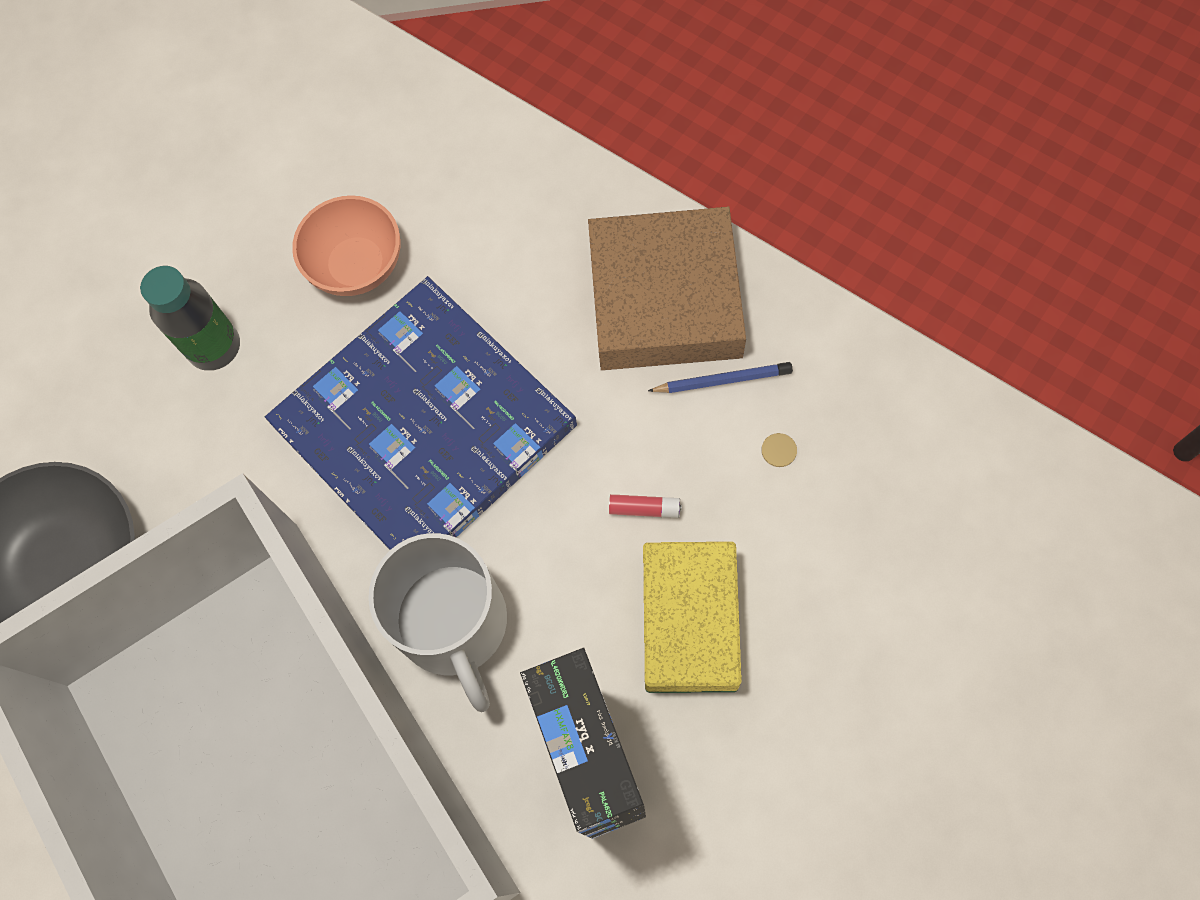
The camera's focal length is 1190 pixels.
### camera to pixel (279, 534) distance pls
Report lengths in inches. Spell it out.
Twenty-nine inches

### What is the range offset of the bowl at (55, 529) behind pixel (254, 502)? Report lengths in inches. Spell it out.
Five inches

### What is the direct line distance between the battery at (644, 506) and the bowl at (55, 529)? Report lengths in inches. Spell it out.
Seventeen inches

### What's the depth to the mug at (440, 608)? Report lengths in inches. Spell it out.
Thirty-three inches

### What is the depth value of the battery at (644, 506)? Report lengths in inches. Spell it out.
Thirty-three inches

